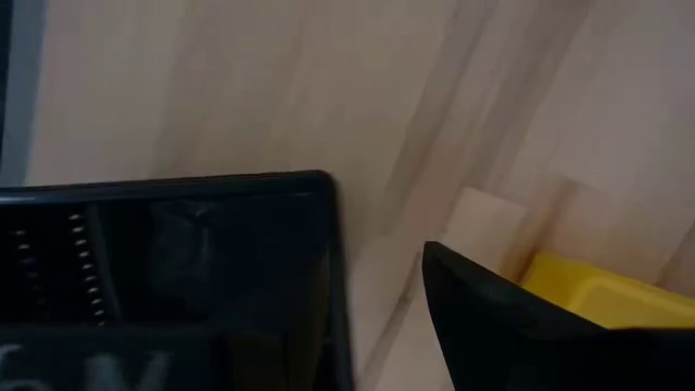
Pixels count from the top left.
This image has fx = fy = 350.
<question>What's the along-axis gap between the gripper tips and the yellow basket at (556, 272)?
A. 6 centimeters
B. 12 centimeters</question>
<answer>A.</answer>
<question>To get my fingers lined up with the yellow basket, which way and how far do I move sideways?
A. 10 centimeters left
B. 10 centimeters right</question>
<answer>B.</answer>
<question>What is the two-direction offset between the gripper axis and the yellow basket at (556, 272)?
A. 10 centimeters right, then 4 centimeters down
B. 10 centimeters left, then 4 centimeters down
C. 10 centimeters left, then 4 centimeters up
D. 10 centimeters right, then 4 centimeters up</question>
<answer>A.</answer>
